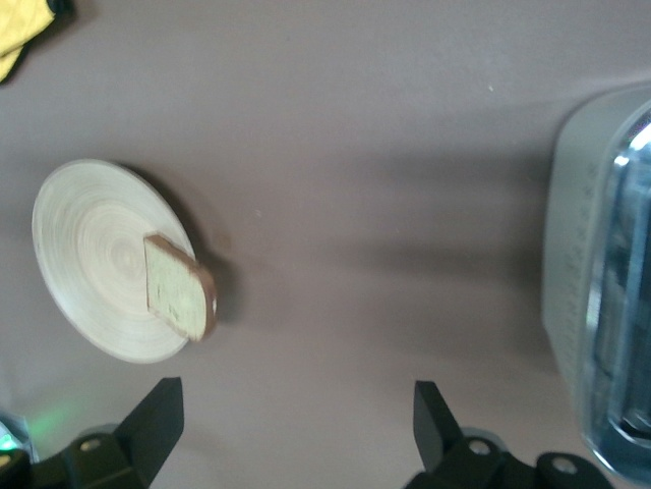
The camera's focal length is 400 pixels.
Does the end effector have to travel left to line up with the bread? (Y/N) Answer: Y
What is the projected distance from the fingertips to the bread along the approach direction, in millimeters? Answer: around 334 millimetres
